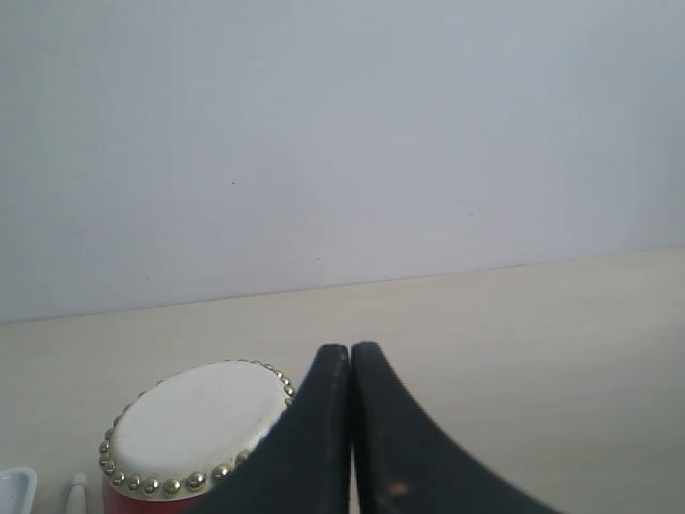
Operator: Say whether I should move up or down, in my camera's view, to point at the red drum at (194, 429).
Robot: Down, in the camera frame.
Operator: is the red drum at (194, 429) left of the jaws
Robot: yes
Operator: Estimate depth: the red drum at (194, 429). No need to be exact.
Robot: Approximately 31 centimeters.
